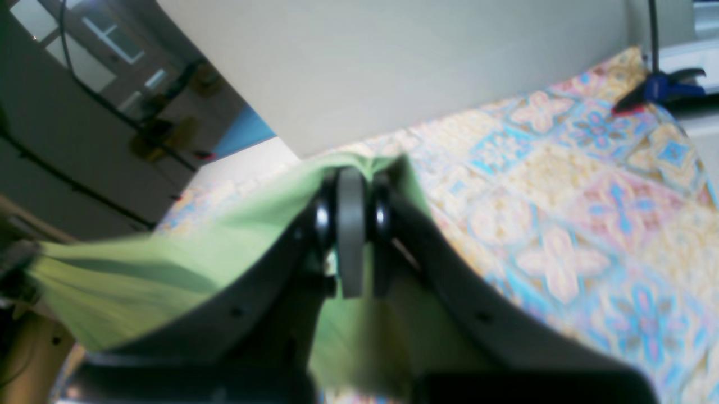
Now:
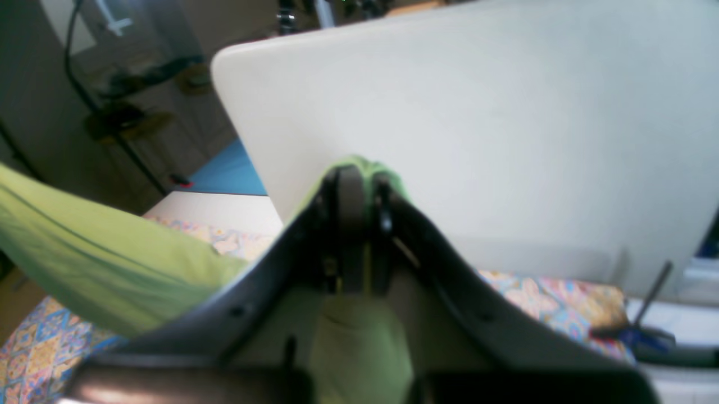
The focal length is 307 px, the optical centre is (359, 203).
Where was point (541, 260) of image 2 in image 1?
[539, 58]
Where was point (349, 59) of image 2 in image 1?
out of view
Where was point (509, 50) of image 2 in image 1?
out of view
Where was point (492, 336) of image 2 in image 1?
on the gripper
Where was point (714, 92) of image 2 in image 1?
out of view
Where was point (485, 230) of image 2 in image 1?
[463, 47]
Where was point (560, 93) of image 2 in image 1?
out of view
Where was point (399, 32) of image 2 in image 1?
out of view
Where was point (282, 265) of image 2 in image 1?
on the gripper
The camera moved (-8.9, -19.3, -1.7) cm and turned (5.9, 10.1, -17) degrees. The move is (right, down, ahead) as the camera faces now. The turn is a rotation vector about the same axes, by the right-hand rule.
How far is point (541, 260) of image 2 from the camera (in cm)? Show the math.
In image 1: (539, 58)
Lens distortion: small
Corrected for the turn = (539, 58) rotated by (-5.9, -10.1, 17) degrees = (494, 149)
Parallax in y = 149 - 260 = -111 px
Pixels from centre = 149 - 203 = -54 px
Depth = (focal length · move down - pixels from centre · move ahead) / parallax = (307 · (-19.3) - (-54) · (-1.7)) / (-111) = (-5925.1 - 91.8) / (-111) = -6016.9 / (-111) = 54.2 cm
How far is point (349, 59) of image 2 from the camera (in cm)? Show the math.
In image 1: out of view, so can't triangulate
Estimated depth ≈ 41.3 cm
